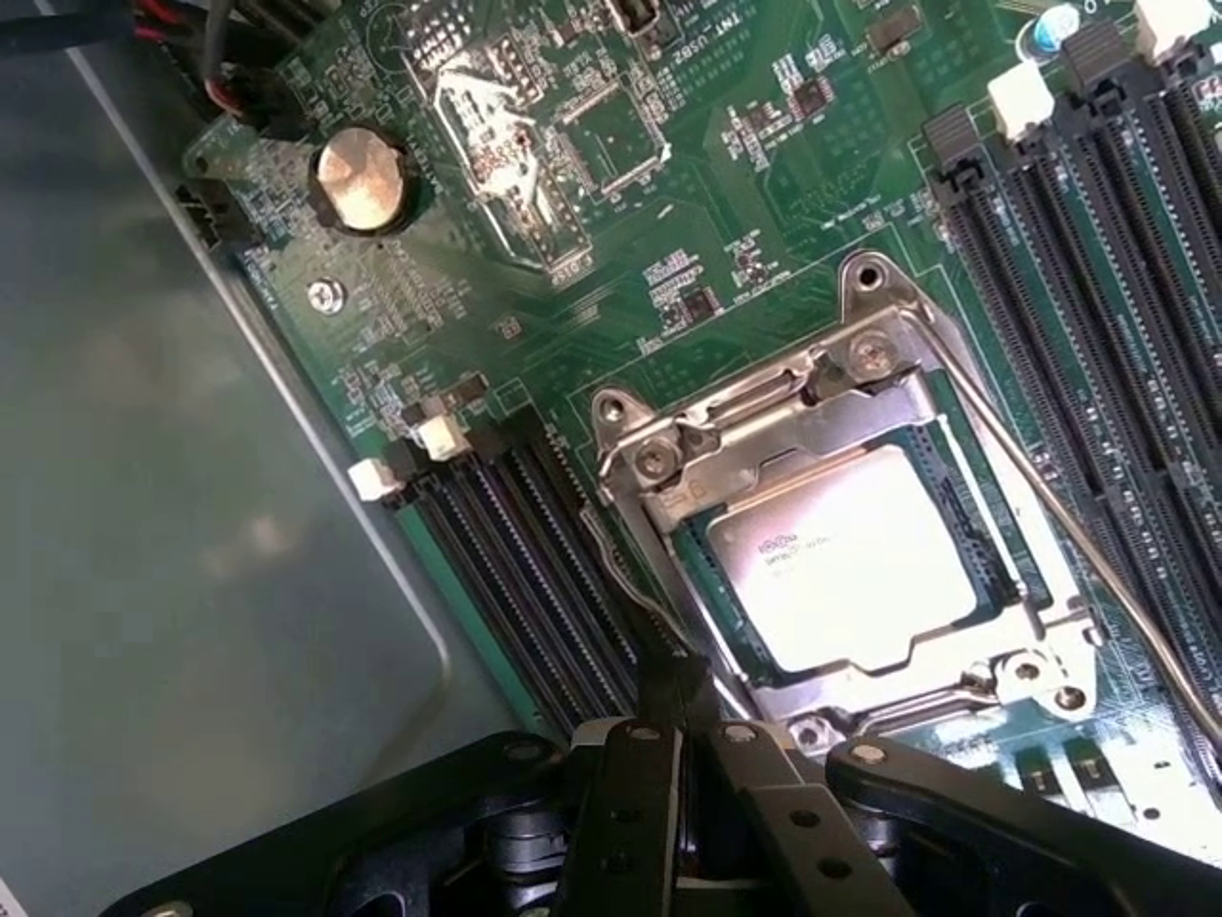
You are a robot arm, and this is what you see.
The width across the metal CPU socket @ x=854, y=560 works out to 4.2 cm.
